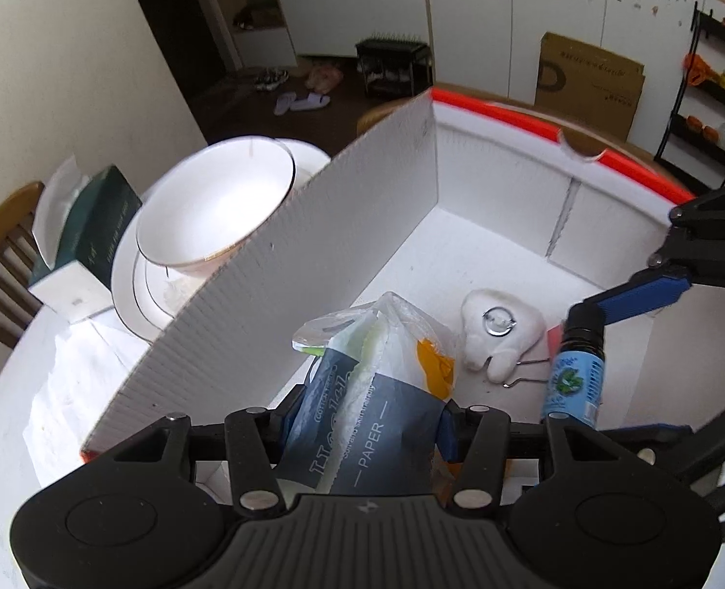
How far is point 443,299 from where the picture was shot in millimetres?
243

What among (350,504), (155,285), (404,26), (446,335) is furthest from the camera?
(404,26)

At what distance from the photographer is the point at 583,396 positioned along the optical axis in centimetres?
11.5

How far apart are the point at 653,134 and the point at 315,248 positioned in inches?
67.53

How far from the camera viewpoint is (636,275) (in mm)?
128

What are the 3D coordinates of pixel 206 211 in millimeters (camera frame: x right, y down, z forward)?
(-111, -60, 239)

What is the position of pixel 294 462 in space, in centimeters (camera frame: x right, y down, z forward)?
(-2.0, 4.8, 9.6)

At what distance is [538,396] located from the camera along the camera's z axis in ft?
0.647

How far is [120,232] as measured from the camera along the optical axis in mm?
311

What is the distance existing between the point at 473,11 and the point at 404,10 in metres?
0.358

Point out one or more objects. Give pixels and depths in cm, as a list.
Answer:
- fluffy white keychain [492,332]: 19.7 cm
- crinkly plastic tissue pack [371,390]: 10.8 cm
- white corrugated box [293,293]: 19.4 cm

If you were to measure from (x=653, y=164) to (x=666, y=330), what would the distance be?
185 mm

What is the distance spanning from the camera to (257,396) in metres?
0.207

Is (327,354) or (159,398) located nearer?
(327,354)

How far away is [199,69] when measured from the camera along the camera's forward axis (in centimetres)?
218.5

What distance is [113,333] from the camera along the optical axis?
278mm

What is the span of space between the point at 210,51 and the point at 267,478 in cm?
308.0

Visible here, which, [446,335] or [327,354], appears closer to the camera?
[327,354]
